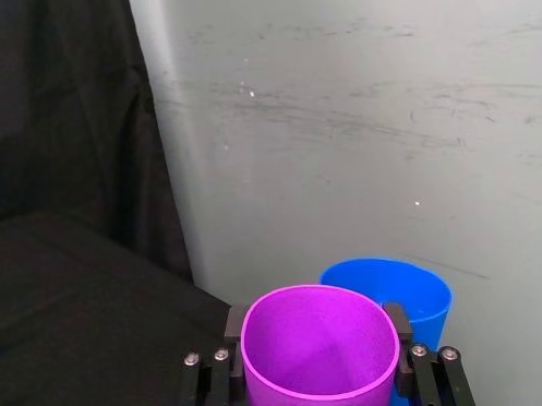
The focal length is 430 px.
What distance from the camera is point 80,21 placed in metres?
0.759

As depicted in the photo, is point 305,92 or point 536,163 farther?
point 305,92

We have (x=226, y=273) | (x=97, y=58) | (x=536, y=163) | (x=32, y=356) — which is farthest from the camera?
(x=226, y=273)

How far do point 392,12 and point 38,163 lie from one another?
636 mm

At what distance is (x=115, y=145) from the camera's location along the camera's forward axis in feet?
2.808

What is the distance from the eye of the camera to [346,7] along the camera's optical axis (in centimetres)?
58.6

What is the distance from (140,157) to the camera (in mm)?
900

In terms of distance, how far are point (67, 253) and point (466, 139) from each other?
0.584m

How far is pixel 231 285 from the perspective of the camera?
1028 mm

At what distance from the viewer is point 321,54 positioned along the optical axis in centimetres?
64.0

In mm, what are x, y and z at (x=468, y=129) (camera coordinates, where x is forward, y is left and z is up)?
(533, -251, 94)

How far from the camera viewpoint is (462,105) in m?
0.528

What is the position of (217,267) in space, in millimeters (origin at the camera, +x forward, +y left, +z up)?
(1041, 127, -154)

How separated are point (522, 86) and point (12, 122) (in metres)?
0.765

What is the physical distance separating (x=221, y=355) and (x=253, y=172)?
700 millimetres

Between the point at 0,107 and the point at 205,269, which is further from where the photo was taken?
the point at 205,269

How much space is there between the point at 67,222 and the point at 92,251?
0.142 meters

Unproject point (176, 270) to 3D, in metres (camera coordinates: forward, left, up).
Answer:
(0.989, 0.214, -0.151)

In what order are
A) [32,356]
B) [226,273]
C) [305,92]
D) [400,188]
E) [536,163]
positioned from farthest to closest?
1. [226,273]
2. [305,92]
3. [400,188]
4. [536,163]
5. [32,356]

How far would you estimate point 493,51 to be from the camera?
1.583 feet

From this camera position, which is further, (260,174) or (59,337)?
(260,174)

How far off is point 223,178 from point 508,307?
57.1 cm

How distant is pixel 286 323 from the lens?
0.167 metres
